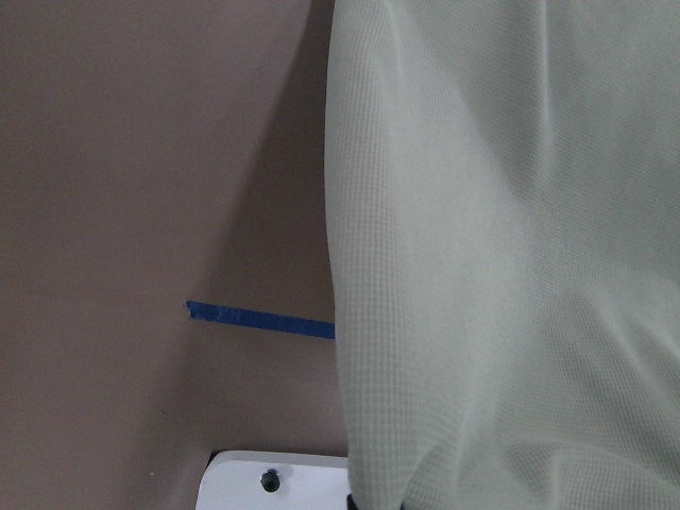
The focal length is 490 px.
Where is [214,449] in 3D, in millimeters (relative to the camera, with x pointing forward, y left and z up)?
(284, 73, -110)

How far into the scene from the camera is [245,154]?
0.268 meters

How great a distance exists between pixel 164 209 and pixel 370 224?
0.510 feet

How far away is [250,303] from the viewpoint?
280 mm

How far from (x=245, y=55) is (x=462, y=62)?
0.118 m

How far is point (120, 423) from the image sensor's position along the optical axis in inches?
10.77

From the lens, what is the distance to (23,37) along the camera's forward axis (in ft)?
0.795

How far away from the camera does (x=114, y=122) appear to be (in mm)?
256

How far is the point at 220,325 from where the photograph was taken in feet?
0.918

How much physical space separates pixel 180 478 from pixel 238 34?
0.814ft

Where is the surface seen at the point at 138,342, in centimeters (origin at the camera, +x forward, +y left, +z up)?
(27.2, 11.1, -4.7)

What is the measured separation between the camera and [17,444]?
264 mm

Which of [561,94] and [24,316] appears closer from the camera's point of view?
[24,316]

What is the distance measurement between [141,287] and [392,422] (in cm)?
19.2

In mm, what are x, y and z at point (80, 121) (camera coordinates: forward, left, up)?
(252, 133, 70)

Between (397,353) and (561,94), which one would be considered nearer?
(397,353)

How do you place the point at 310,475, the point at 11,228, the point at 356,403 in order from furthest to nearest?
the point at 310,475 > the point at 11,228 > the point at 356,403

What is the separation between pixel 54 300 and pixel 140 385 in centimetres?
6.4

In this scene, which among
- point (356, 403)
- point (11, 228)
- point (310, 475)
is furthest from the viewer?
point (310, 475)

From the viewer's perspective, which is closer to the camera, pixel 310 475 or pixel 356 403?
pixel 356 403

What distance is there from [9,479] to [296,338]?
17.1 centimetres

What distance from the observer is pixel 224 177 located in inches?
10.57

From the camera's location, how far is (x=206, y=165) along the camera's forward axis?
0.876ft
